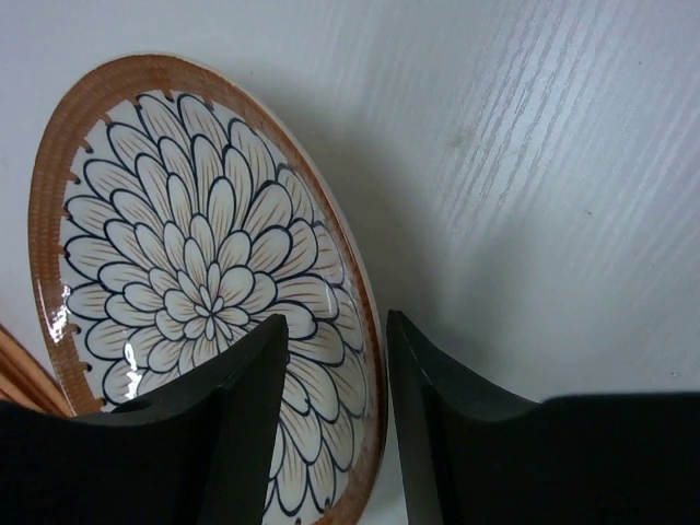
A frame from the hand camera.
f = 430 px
Q1. How much distance separates the camera from the point at <43, 88>? Tell me briefly.
A1. Roughly 25.3 centimeters from the viewpoint.

Q2. How far into the scene is the point at <42, 39>, counting from the camera? Tell me briefly.
A2. 24.4 centimeters, roughly.

Q3. From the point at <623, 254>, how far is the point at <496, 172>? Tell me briefly.
A3. Best guess: 4.2 centimeters.

Q4. What distance is the point at <33, 384> from the camera at? Tell me briefly.
A4. Estimated at 31.6 centimeters.

Q5. What depth would a depth sensor at the camera report for the point at <513, 238>? Answer in a sentence.
A5. That's 13.1 centimeters.

Q6. How far into the scene is the point at <496, 172>, counting from the camera? Answer in a sentence.
A6. The depth is 13.0 centimeters.

